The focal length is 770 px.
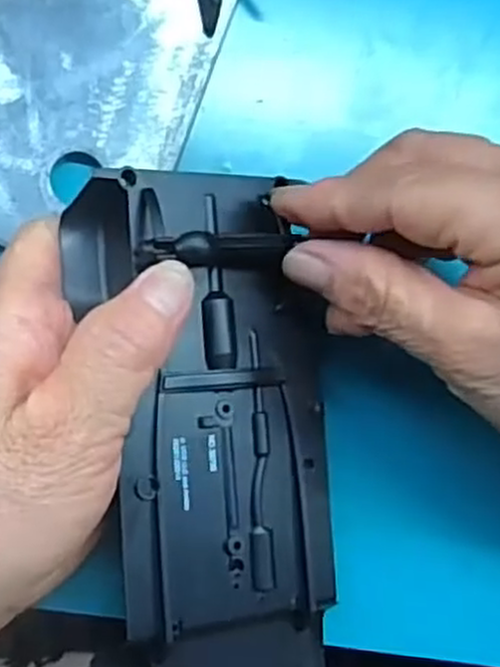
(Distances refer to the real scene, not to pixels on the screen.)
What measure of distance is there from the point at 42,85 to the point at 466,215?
14.2 centimetres

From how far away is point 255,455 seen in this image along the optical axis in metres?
0.23

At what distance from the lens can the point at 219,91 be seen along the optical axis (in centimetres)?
26.2

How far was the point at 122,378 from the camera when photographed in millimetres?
193

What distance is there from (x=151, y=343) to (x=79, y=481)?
0.130 feet

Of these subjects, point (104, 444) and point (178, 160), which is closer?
point (104, 444)

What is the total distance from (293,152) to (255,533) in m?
0.13

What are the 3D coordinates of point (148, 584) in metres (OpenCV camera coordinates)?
(-0.028, 0.069, 0.208)

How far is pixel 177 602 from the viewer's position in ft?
0.70

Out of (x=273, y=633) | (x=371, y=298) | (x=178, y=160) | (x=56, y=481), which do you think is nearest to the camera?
(x=56, y=481)

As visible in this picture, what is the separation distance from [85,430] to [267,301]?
73 millimetres

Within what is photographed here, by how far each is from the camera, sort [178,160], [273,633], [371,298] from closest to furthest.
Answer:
[371,298] < [273,633] < [178,160]

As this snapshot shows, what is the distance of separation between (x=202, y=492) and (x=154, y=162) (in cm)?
10.8

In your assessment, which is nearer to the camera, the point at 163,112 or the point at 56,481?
the point at 56,481

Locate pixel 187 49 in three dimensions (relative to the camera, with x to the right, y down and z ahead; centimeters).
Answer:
(-2.1, -9.3, 25.4)

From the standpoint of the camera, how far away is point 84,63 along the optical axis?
0.25m

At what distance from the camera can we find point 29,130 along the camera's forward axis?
0.806 ft

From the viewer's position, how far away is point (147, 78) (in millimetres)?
252

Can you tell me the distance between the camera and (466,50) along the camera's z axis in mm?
279

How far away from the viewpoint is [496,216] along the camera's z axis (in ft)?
0.61

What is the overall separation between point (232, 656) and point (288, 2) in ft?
0.70

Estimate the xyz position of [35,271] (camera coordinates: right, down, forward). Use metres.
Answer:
(-0.060, -0.017, 0.208)
